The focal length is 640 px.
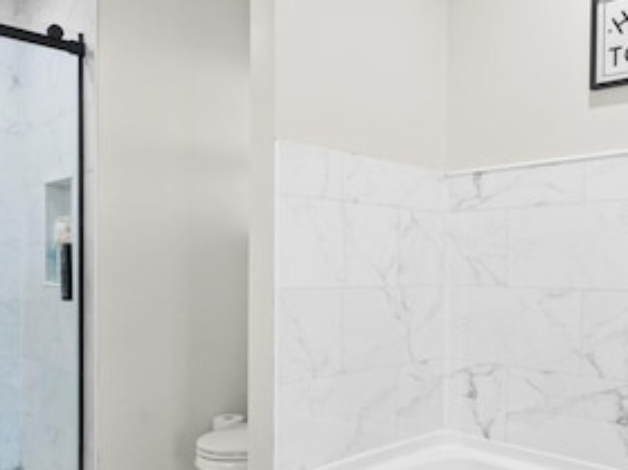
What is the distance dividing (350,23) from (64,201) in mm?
1558

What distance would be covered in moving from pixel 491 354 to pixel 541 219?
53 cm

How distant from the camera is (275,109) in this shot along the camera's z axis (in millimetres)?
1990

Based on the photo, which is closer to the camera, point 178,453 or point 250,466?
point 250,466

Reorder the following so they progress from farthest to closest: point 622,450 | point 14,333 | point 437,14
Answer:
point 14,333 > point 437,14 > point 622,450

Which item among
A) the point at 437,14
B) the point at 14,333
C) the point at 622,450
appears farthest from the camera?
the point at 14,333

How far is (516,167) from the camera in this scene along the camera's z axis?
227cm

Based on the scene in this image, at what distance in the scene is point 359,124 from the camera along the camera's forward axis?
2.21 m

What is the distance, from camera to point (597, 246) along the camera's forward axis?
2.03m

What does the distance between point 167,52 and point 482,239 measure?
65.9 inches

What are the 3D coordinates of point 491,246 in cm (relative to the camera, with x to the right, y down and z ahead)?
(67, 5, 233)

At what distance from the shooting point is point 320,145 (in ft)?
6.87

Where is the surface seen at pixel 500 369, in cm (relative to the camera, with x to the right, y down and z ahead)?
(70, 50, 227)

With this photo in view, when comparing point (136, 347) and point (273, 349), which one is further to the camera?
point (136, 347)

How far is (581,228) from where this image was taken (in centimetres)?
207

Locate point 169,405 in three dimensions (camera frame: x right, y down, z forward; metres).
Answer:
(-0.65, 0.79, 2.93)

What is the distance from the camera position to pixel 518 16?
2315 mm

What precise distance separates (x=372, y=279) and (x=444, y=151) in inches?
26.0

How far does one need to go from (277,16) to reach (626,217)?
1254mm

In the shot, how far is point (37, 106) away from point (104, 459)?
1.60 metres

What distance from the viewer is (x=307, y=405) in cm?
201

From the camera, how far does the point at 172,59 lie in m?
3.02

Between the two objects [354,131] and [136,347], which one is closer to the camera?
[354,131]
